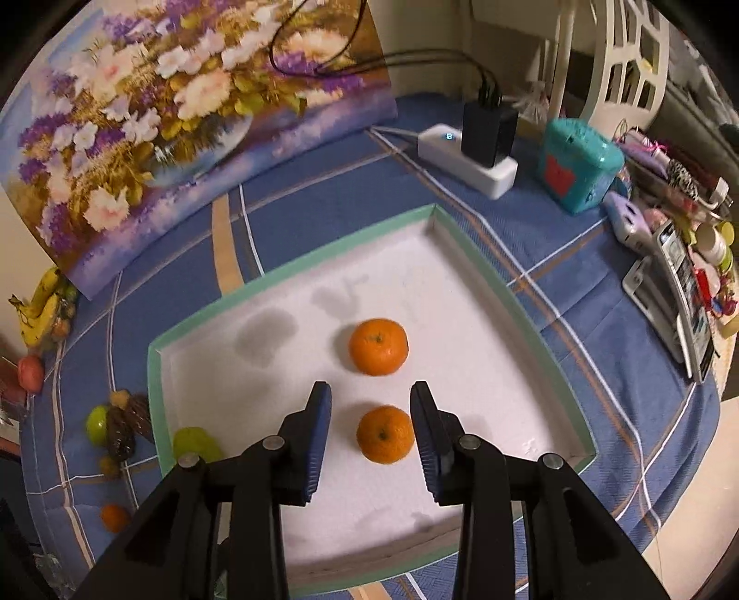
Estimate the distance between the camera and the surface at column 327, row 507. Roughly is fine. The surface at column 327, row 507 is at a depth of 16 centimetres.
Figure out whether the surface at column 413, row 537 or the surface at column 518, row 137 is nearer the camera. The nearer to the camera, of the surface at column 518, row 137 and the surface at column 413, row 537, is the surface at column 413, row 537.
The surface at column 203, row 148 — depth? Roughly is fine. Along the camera's viewing axis, the surface at column 203, row 148 is 27 centimetres out.
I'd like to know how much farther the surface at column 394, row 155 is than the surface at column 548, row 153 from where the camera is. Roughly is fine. With the surface at column 548, row 153 set to zero depth, the surface at column 394, row 155 sits at 9 centimetres.
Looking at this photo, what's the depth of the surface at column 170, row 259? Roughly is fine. In camera coordinates, the surface at column 170, row 259 has a depth of 29 centimetres.
